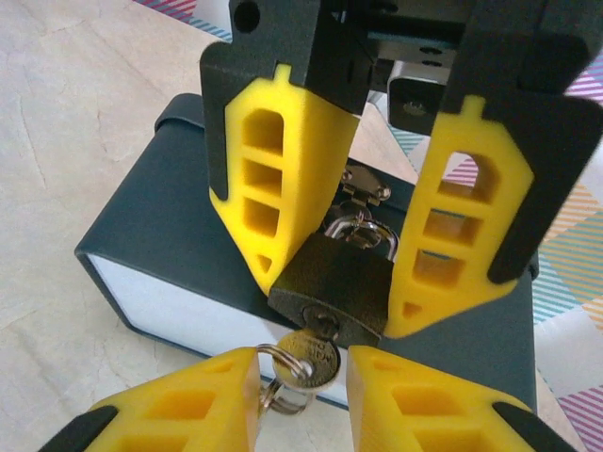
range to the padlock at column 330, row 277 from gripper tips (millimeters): 24
